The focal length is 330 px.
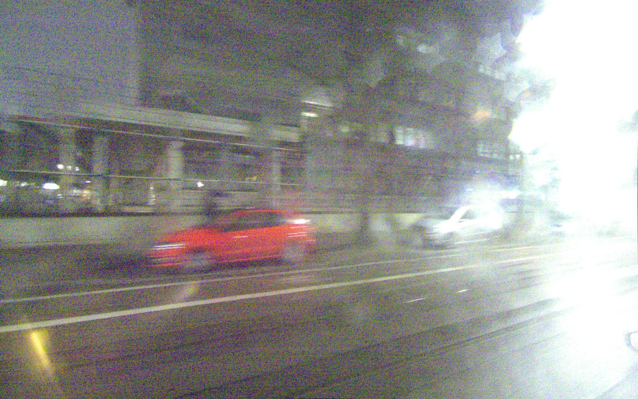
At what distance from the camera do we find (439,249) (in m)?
11.6

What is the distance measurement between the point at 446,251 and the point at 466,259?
159 cm

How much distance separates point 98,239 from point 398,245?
9.74 metres

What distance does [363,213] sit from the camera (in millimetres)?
10536

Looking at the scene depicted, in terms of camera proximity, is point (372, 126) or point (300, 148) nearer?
point (372, 126)

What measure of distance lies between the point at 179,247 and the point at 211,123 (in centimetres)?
1257

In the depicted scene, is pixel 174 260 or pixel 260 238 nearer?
pixel 174 260

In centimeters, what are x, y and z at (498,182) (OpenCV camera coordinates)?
(2028, -213, 3754)

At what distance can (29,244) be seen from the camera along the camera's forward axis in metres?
9.59

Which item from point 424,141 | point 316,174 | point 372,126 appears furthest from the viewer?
point 424,141

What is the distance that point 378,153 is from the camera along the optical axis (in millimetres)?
28278

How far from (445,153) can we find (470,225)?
21.3 metres

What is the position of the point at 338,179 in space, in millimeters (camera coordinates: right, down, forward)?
(1328, -1707, 26297)

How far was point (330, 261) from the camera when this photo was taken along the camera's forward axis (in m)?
9.17

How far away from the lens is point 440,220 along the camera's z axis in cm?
1211

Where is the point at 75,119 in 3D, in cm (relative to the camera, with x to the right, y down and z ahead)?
(-1086, -350, 1443)

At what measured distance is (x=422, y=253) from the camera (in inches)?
415

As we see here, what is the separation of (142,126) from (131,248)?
25.7 ft

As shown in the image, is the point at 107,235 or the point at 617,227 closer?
the point at 107,235

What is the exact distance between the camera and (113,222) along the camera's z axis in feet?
35.0

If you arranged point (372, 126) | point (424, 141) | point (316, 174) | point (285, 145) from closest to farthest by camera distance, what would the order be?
point (372, 126)
point (285, 145)
point (316, 174)
point (424, 141)

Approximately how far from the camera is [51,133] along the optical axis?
16.5 m

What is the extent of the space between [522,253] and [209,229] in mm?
9174
